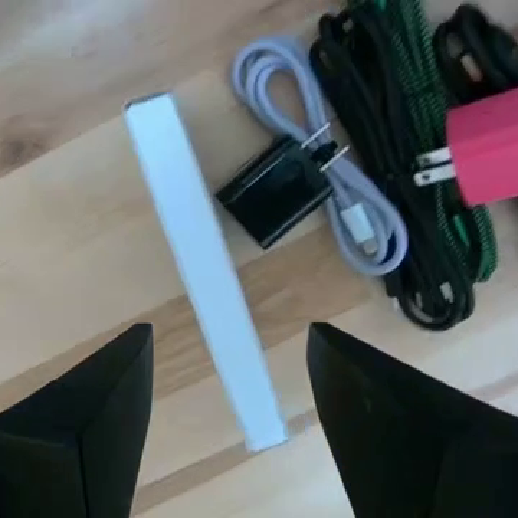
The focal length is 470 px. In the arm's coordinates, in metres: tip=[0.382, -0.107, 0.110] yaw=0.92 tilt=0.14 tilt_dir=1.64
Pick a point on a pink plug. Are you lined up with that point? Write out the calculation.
Pink plug: pixel (514, 137)
Going straight down, the gripper lands at: (215, 300)
Offset right in the picture ≈ 0.111 m
Offset up in the picture ≈ 0.048 m
Picture right, in the arm's axes = (cos(yaw), sin(yaw)) = (cos(0.92), sin(0.92)) = (0.606, 0.796)
Picture up, in the arm's axes = (-sin(yaw), cos(yaw)) = (-0.796, 0.606)
Move = offset right × picture right + offset up × picture up = 0.111 × (0.606, 0.796) + 0.048 × (-0.796, 0.606) = (0.029, 0.117) m
New position = tip + move = (0.382, -0.107) + (0.029, 0.117) = (0.411, 0.010) m
Length of the move = √(0.029² + 0.117²) = 0.121 m
Lined up (within 0.02 m)? 0.121 ≥ 0.02, so no
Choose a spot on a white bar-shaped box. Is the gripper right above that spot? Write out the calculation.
White bar-shaped box: pixel (197, 259)
Going straight down, the gripper lands at: (215, 300)
Offset right in the picture ≈ -0.005 m
Offset up in the picture ≈ 0.012 m
Picture right, in the arm's axes = (cos(yaw), sin(yaw)) = (cos(0.92), sin(0.92)) = (0.606, 0.796)
Picture up, in the arm's axes = (-sin(yaw), cos(yaw)) = (-0.796, 0.606)
Move = offset right × picture right + offset up × picture up = -0.005 × (0.606, 0.796) + 0.012 × (-0.796, 0.606) = (-0.013, 0.003) m
New position = tip + move = (0.382, -0.107) + (-0.013, 0.003) = (0.369, -0.104) m
Length of the move = √((-0.013)² + 0.003²) = 0.013 m
Lined up (within 0.02 m)? 0.013 < 0.02, so yes
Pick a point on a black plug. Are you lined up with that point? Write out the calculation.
Black plug: pixel (269, 194)
Going straight down, the gripper lands at: (215, 300)
Offset right in the picture ≈ 0.029 m
Offset up in the picture ≈ 0.026 m
Picture right, in the arm's axes = (cos(yaw), sin(yaw)) = (cos(0.92), sin(0.92)) = (0.606, 0.796)
Picture up, in the arm's axes = (-sin(yaw), cos(yaw)) = (-0.796, 0.606)
Move = offset right × picture right + offset up × picture up = 0.029 × (0.606, 0.796) + 0.026 × (-0.796, 0.606) = (-0.003, 0.039) m
New position = tip + move = (0.382, -0.107) + (-0.003, 0.039) = (0.379, -0.068) m
Length of the move = √((-0.003)² + 0.039²) = 0.039 m
Lined up (within 0.02 m)? 0.039 ≥ 0.02, so no
